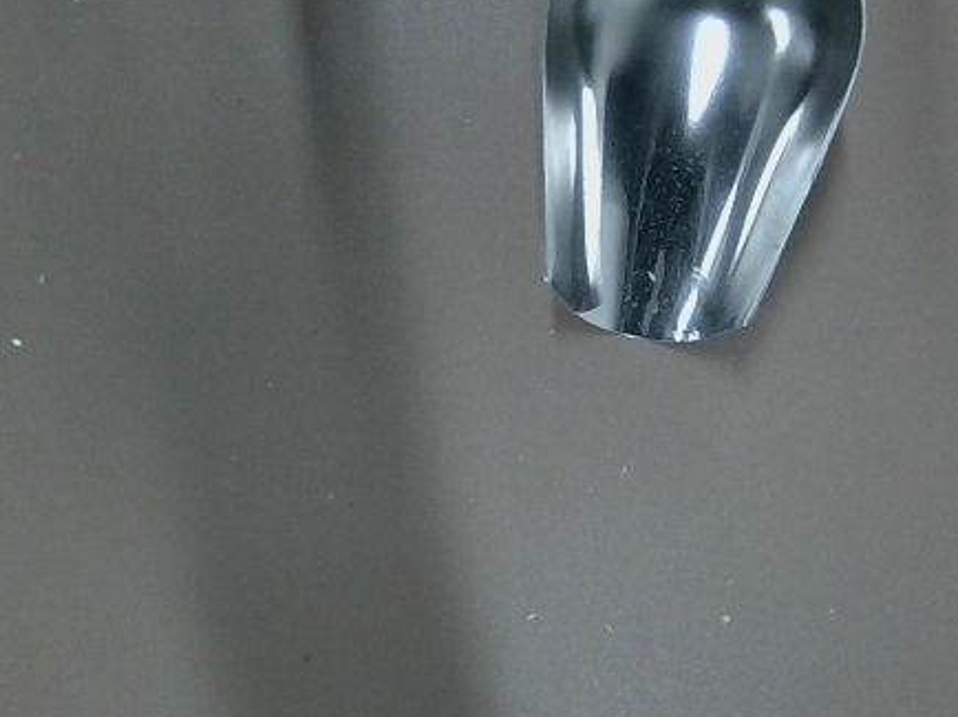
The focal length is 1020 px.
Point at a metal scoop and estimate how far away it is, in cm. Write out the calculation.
Location: (703, 47)
Endpoints: (547, 77), (849, 89)
Size in the image = sqrt((849 - 547)^2 + (89 - 77)^2) = 302 px
True size ≈ 9.5 cm
Distance = focal length * true size / size in the image = 1020 * 9.5 / 302 = 32.1 cm
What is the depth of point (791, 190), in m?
0.326
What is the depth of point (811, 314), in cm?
35.0
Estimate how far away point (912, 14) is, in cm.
34.6
